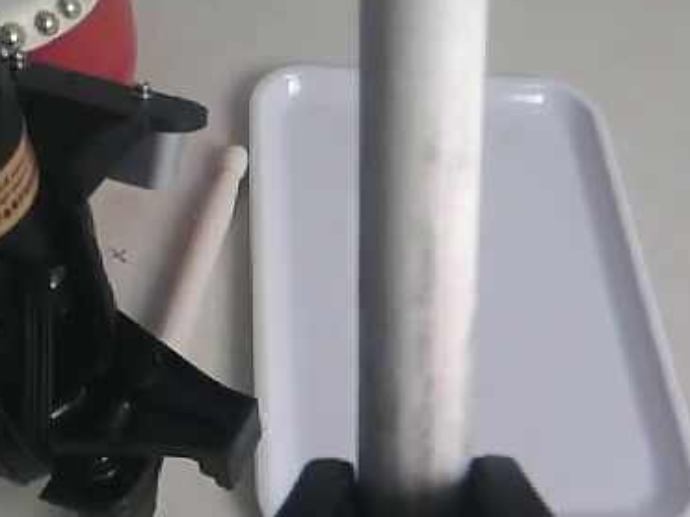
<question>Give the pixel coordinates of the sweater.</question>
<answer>Not found</answer>
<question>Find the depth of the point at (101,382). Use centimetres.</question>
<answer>27.2 cm</answer>
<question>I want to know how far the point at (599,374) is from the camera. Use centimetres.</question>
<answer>42.2 cm</answer>
